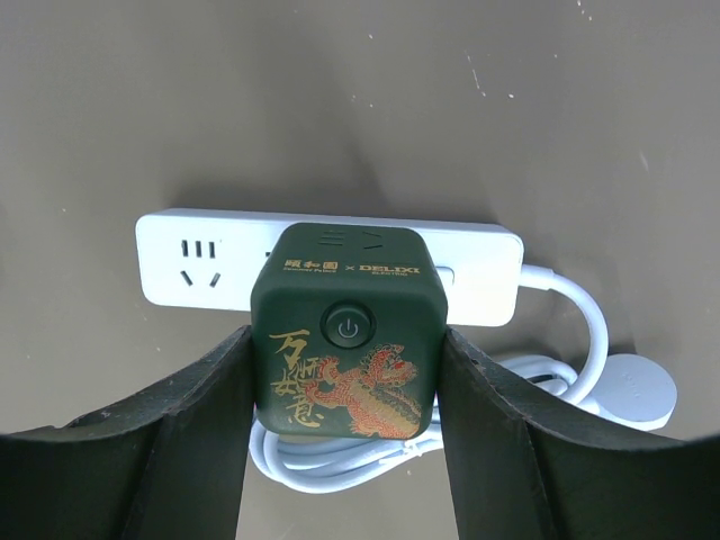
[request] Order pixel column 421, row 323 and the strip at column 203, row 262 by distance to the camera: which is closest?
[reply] Pixel column 421, row 323
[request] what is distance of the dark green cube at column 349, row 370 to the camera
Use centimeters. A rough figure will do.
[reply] 13 centimeters
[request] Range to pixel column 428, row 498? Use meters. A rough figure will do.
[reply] 0.27 meters
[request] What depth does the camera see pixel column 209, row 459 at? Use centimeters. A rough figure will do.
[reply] 9 centimeters
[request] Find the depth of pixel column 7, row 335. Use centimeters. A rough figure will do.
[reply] 25 centimeters
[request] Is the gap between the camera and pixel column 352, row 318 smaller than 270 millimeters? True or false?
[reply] True
